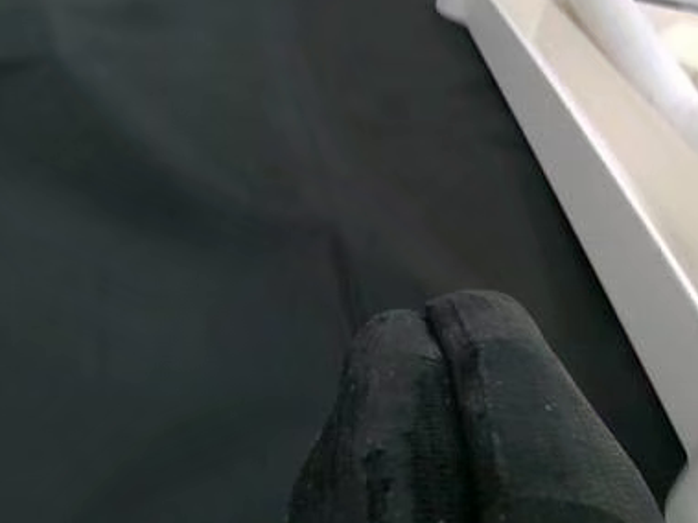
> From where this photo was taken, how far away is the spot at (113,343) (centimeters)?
The range from the camera to the spot at (113,343) is 23.0 cm.
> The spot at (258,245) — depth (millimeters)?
Along the camera's viewing axis, the spot at (258,245) is 281 mm out.
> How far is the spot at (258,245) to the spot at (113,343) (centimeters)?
The distance of the spot at (258,245) from the spot at (113,343) is about 7.0 cm.
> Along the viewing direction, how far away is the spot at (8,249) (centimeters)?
The spot at (8,249) is at a depth of 25.6 cm.
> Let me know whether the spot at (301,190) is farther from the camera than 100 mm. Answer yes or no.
Yes.
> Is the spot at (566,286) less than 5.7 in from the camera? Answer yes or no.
No.
